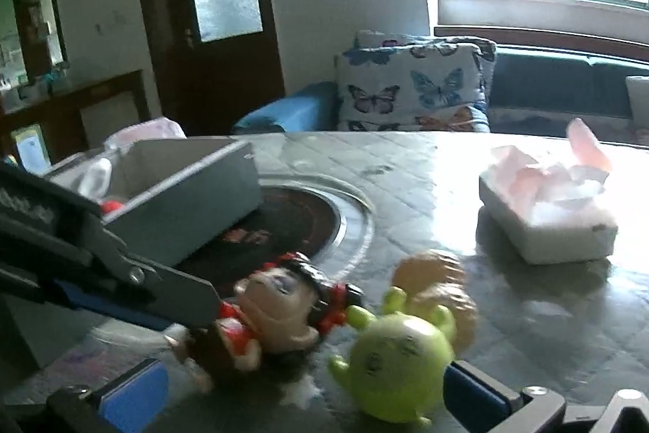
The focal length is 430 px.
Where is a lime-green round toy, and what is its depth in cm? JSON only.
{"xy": [399, 355], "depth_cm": 17.0}
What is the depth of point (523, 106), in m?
1.57
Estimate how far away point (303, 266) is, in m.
0.23
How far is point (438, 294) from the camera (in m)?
0.21
